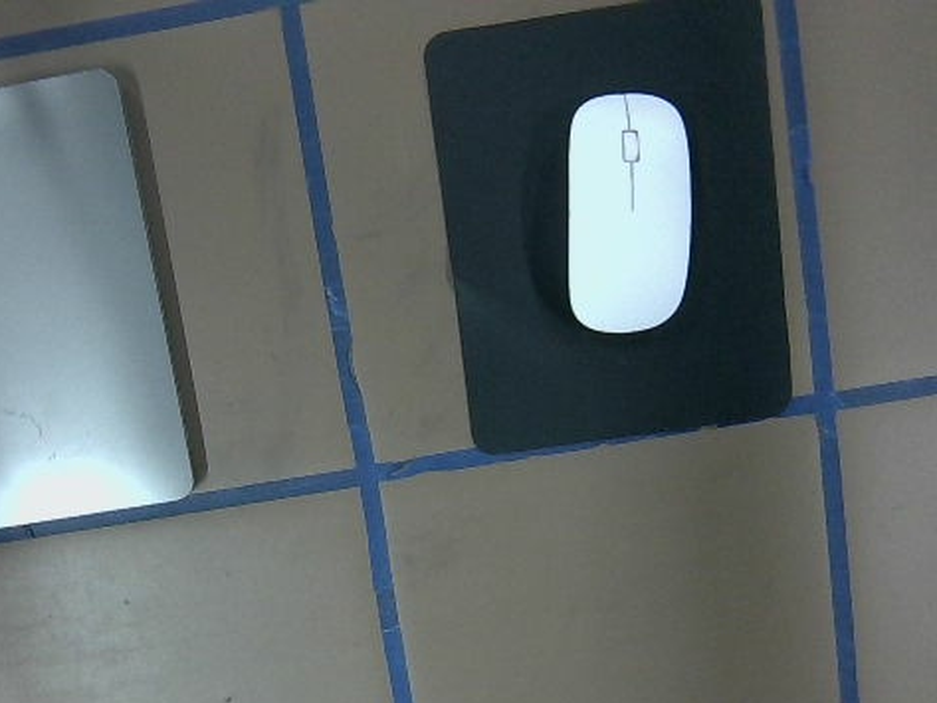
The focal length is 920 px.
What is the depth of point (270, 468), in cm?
48.1
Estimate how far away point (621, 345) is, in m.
0.47
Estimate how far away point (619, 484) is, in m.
0.48
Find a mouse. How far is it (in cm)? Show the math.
Location: (626, 210)
Opposite edges: (629, 94), (629, 331)
Apparent size = 331 − 94 = 237 px
True size ≈ 11.2 cm
Distance from the camera = focal length × true size / apparent size = 920 × 11.2 / 237 = 43.5 cm
